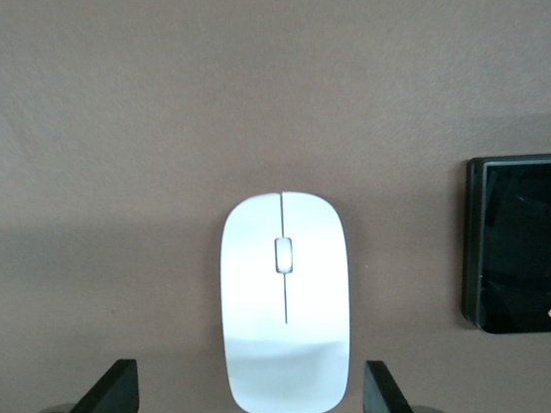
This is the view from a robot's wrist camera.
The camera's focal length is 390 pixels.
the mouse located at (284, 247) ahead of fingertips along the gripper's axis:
5 mm
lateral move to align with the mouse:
right by 14 mm
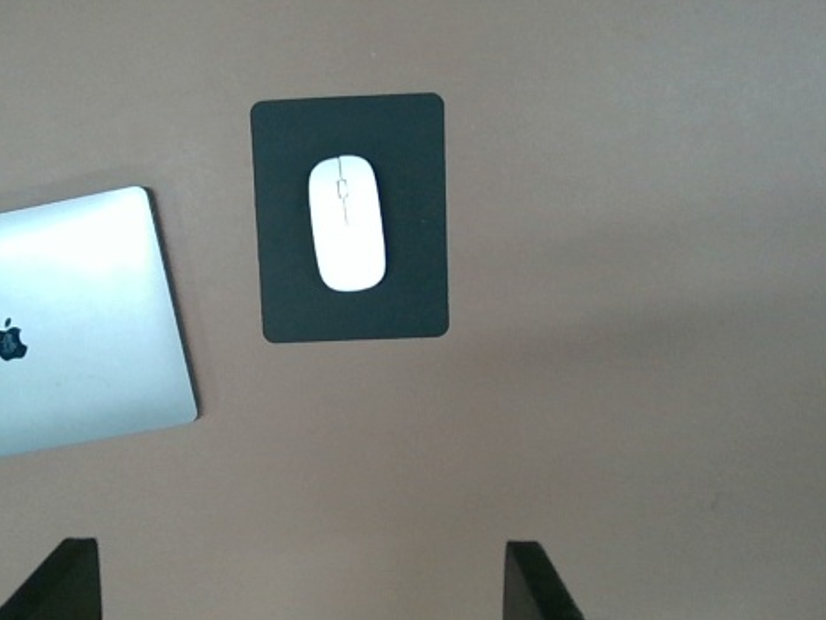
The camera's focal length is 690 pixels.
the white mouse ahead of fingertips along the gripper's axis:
418 mm
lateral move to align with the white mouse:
right by 13 mm
